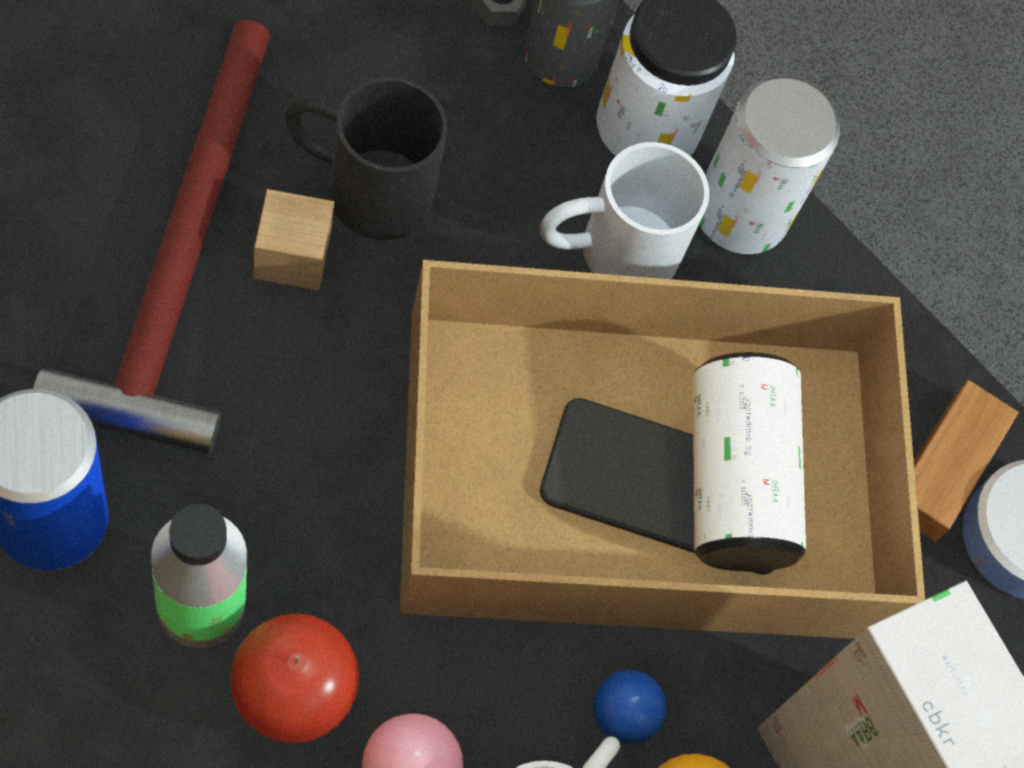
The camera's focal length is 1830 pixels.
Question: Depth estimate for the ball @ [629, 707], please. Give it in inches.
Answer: ~41.3in

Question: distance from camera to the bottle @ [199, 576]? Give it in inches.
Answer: ~38.5in

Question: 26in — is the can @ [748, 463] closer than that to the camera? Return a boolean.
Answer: false

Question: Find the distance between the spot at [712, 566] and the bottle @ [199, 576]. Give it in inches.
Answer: ~12.6in

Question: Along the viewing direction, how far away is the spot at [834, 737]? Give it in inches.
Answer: ~39.3in

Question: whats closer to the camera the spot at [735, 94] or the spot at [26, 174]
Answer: the spot at [26, 174]

